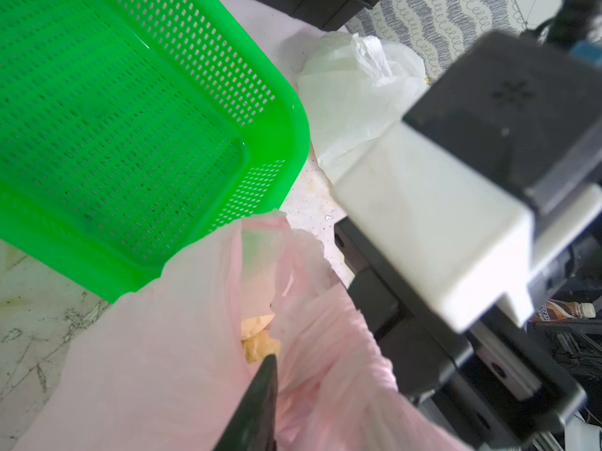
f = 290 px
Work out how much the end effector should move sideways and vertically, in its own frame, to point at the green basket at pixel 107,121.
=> 218 millimeters to the left, 25 millimeters up.
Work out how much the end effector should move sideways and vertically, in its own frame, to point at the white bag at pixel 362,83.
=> 57 millimeters to the right, 47 millimeters up.
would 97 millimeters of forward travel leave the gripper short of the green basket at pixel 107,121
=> Yep.
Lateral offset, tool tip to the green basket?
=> 218 millimeters to the left.
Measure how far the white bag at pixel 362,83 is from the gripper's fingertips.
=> 366 millimeters.
